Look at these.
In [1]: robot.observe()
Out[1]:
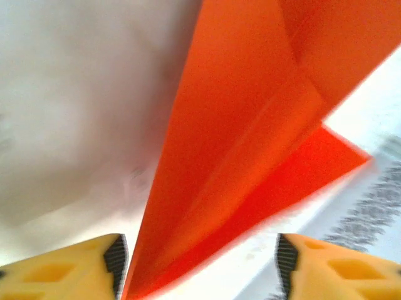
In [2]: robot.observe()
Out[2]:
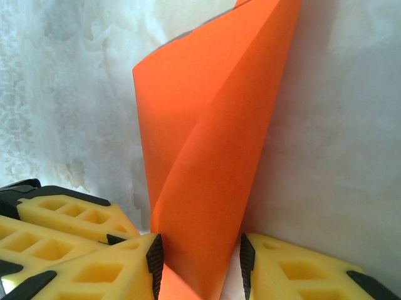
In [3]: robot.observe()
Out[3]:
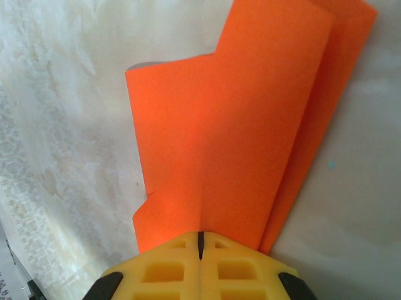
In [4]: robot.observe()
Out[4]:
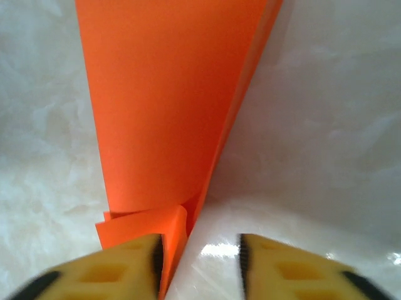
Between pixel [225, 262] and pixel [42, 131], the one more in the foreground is pixel [225, 262].
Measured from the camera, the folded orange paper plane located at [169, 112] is 119 mm away.
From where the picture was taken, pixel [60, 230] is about 162 mm away.
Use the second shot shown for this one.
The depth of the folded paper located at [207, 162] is 70 mm.
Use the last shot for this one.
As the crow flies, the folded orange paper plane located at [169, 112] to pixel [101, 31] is 55 mm.
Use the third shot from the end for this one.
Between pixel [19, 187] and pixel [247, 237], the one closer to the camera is pixel [247, 237].
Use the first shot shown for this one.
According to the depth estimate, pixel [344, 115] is 230 mm from the camera.
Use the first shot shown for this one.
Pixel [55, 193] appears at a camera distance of 82 mm.
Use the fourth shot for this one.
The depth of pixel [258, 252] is 74 mm.
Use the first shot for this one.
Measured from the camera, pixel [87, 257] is 72 mm away.
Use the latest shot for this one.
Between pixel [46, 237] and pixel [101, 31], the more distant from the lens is pixel [46, 237].
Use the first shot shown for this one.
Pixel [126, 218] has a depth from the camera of 113 mm.
